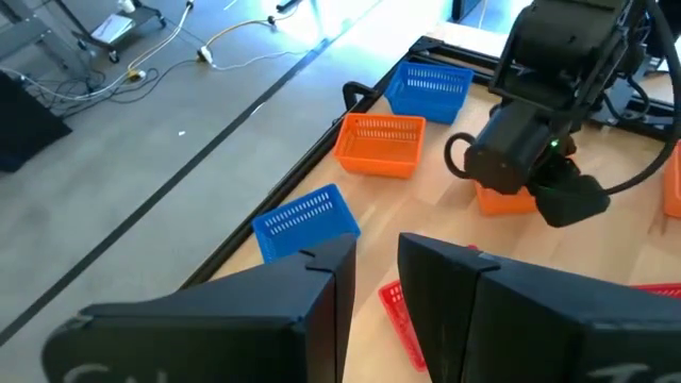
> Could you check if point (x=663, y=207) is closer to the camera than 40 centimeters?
No.
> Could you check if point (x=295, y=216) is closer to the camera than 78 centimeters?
Yes.
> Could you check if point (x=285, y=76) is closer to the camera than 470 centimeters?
Yes.
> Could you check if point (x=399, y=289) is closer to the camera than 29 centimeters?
No.
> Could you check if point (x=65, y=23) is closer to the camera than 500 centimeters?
Yes.
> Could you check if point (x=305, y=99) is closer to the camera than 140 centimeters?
No.
